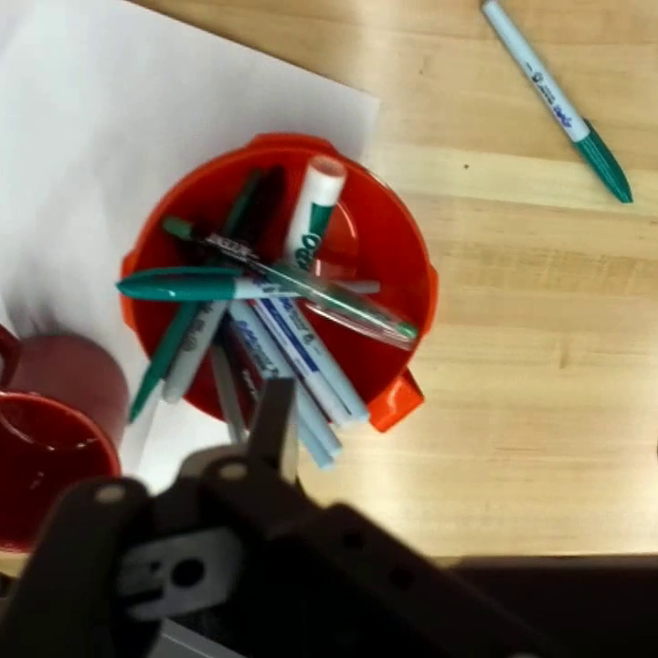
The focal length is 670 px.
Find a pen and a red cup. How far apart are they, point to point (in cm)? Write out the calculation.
Pen: at (578, 129), depth ≈ 36.6 cm
Red cup: at (22, 440), depth ≈ 37.5 cm
Gap in the image plane ≈ 35.3 cm
Depth gap = 37.5 − 36.6 = 0.9 cm
Straight-line distance = √(gap in the image plane² + depth gap²) = √(35.3² + 0.9²) = 35.3 cm
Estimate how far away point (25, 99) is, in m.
0.33
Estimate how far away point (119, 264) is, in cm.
36.8
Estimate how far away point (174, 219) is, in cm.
30.6
